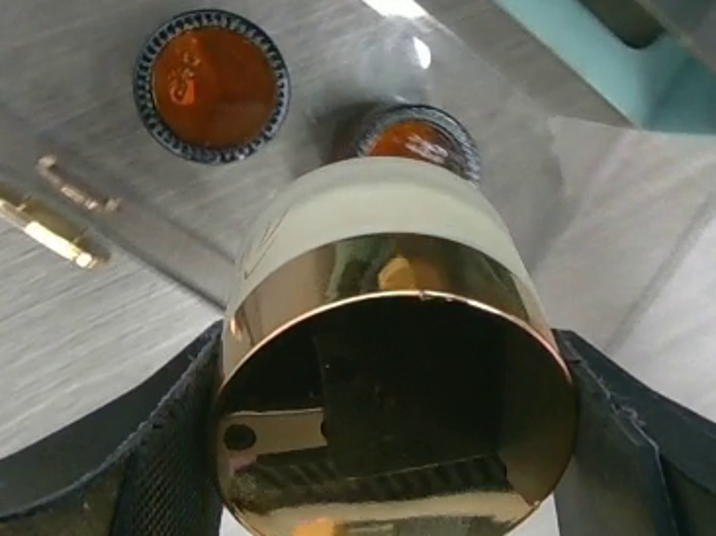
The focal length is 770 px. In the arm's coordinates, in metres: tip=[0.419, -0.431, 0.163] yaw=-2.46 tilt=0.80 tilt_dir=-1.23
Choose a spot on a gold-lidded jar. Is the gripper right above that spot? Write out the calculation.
Gold-lidded jar: at (396, 403)
Spot straight below the gripper: (399, 340)
Gap right in the picture ≈ -0.013 m
Gap up in the picture ≈ 0.001 m
Picture right, in the arm's axes = (cos(yaw), sin(yaw)) = (cos(-2.46), sin(-2.46)) = (-0.777, -0.630)
Picture up, in the arm's axes = (-sin(yaw), cos(yaw)) = (0.630, -0.777)
Move = gap right × picture right + gap up × picture up = -0.013 × (-0.777, -0.630) + 0.001 × (0.630, -0.777) = (0.011, 0.007) m
Target = tip + move = (0.419, -0.431) + (0.011, 0.007) = (0.430, -0.424) m
Distance to move = √(0.011² + 0.007²) = 0.013 m
Lined up (within 0.02 m)? 0.013 < 0.02, so yes
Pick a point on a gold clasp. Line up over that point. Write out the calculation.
Gold clasp: at (47, 220)
Spot straight below the gripper: (399, 340)
Gap right in the picture ≈ -0.074 m
Gap up in the picture ≈ 0.016 m
Picture right, in the arm's axes = (cos(yaw), sin(yaw)) = (cos(-2.46), sin(-2.46)) = (-0.777, -0.630)
Picture up, in the arm's axes = (-sin(yaw), cos(yaw)) = (0.630, -0.777)
Move = gap right × picture right + gap up × picture up = -0.074 × (-0.777, -0.630) + 0.016 × (0.630, -0.777) = (0.068, 0.034) m
Target = tip + move = (0.419, -0.431) + (0.068, 0.034) = (0.487, -0.397) m
Distance to move = √(0.068² + 0.034²) = 0.076 m
Already lined up (within 0.02 m)? 0.076 ≥ 0.02, so no
